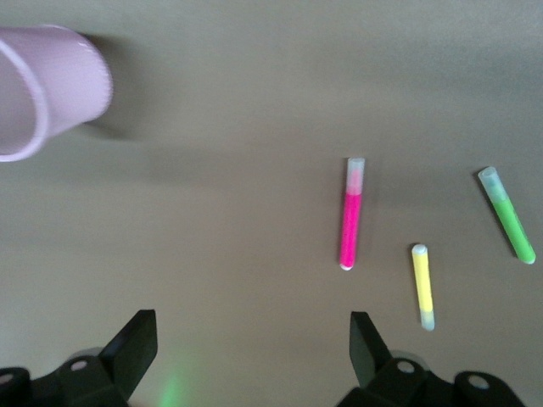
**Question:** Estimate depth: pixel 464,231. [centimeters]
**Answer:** around 35.2cm

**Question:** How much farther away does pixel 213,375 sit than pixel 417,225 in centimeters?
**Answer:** around 14.5cm

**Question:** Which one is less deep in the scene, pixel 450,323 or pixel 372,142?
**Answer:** pixel 372,142

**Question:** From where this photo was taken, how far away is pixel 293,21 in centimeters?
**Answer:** around 26.2cm

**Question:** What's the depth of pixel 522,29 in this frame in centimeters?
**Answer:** around 25.7cm

